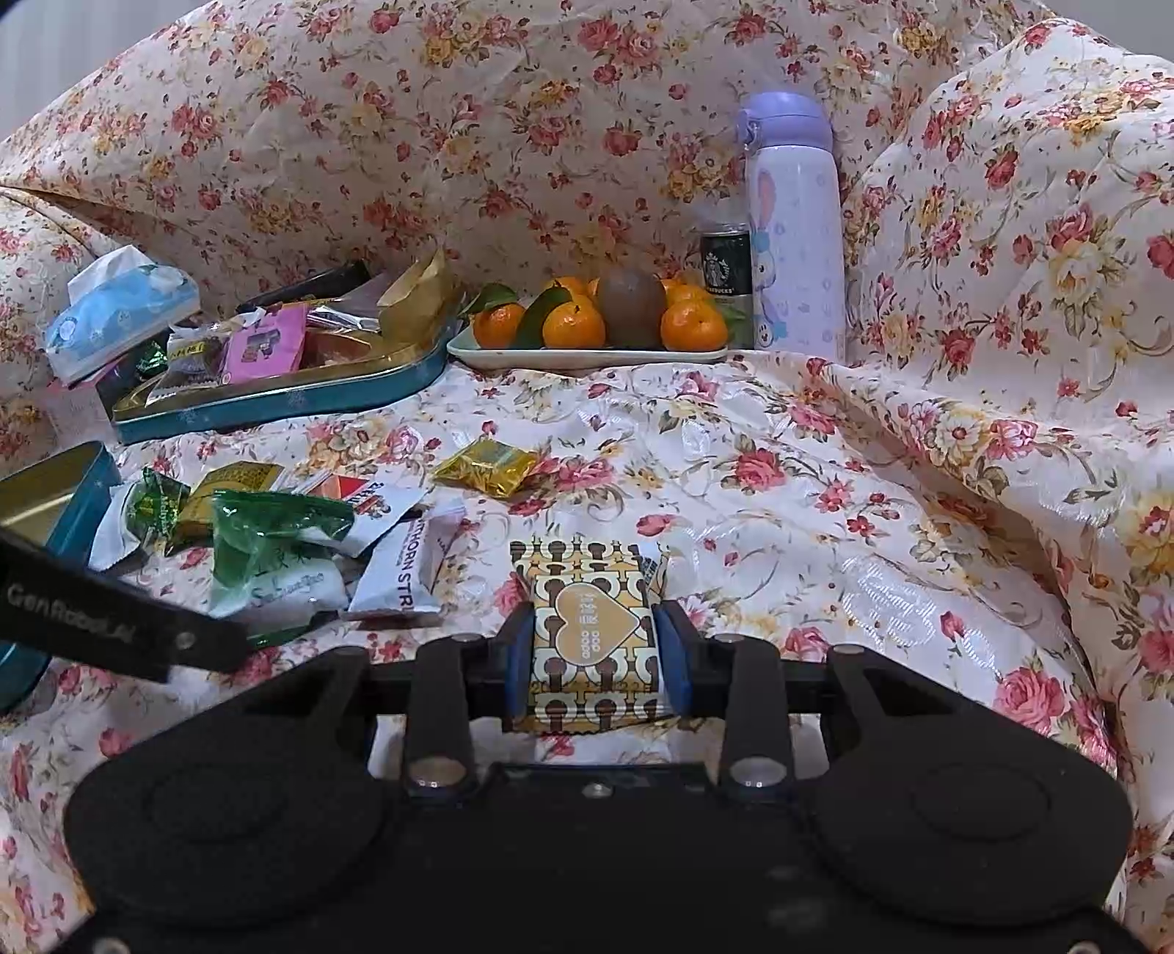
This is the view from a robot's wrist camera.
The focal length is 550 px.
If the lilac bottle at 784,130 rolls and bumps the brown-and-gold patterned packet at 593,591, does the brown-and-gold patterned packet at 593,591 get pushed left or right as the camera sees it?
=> left
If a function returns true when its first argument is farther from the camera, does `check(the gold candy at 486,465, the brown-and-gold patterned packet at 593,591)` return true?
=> yes
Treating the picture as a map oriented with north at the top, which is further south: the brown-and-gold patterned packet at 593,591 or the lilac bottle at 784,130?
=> the brown-and-gold patterned packet
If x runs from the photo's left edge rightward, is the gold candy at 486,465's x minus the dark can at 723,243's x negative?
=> yes
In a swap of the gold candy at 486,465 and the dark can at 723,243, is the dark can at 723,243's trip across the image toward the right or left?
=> left
